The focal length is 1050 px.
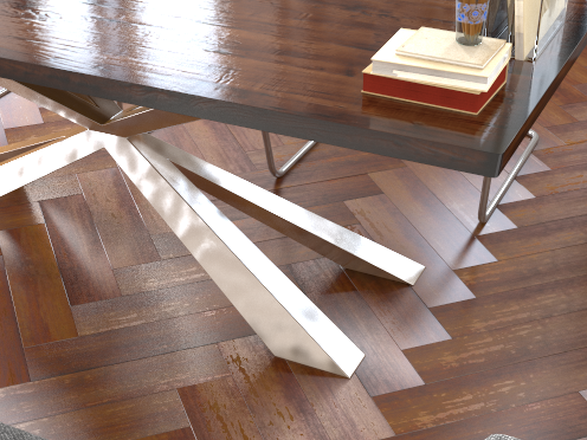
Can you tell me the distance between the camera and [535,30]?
206 cm

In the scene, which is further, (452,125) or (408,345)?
(408,345)

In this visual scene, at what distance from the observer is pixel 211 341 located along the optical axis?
250 centimetres

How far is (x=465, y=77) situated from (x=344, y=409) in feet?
2.74

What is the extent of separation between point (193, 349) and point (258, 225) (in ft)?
1.94

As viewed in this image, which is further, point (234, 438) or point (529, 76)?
point (234, 438)

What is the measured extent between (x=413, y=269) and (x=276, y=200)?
402mm

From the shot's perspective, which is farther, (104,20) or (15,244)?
(15,244)

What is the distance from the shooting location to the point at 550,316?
8.48ft

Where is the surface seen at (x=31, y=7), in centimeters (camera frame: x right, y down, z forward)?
(-57, -46, 230)

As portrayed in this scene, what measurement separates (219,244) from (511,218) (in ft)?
3.04

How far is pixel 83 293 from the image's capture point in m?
2.67

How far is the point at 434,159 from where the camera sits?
5.65ft

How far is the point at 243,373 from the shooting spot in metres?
2.39

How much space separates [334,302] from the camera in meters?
2.64

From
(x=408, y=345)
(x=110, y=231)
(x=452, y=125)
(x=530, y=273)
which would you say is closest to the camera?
(x=452, y=125)

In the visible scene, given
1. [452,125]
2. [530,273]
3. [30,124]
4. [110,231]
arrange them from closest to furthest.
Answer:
[452,125]
[530,273]
[110,231]
[30,124]

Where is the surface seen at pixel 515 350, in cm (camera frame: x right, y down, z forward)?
(52, 31, 246)

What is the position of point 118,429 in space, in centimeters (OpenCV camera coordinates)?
(-38, 45, 222)

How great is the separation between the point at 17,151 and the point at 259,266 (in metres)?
0.89

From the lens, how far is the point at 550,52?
2.05 m

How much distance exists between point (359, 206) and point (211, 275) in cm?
68

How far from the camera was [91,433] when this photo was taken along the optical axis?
2215mm
